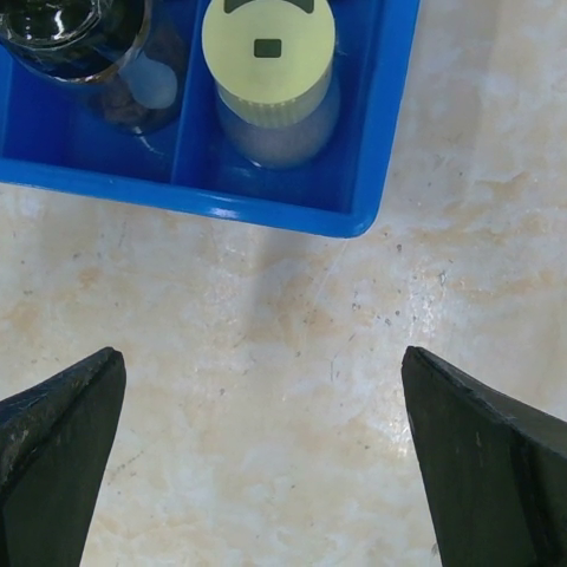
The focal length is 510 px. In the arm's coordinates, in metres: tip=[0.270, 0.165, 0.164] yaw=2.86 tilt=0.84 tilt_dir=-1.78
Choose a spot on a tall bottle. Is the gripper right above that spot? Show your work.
Tall bottle: pixel (104, 46)
Where the gripper would land: (288, 312)
Error right in the image: about -0.063 m
Error up in the image: about 0.108 m
Image right, in the arm's axes = (cos(yaw), sin(yaw)) = (cos(2.86), sin(2.86)) = (-0.961, 0.278)
Image up, in the arm's axes = (-sin(yaw), cos(yaw)) = (-0.278, -0.961)
Move = error right * image right + error up * image up = -0.063 * (-0.961, 0.278) + 0.108 * (-0.278, -0.961) = (0.031, -0.121) m
Goal = tip + move = (0.270, 0.165) + (0.031, -0.121) = (0.301, 0.044) m
Distance to move = sqrt(0.031^2 + (-0.121)^2) = 0.125 m
Lined up (within 0.02 m)? 0.125 >= 0.02, so no
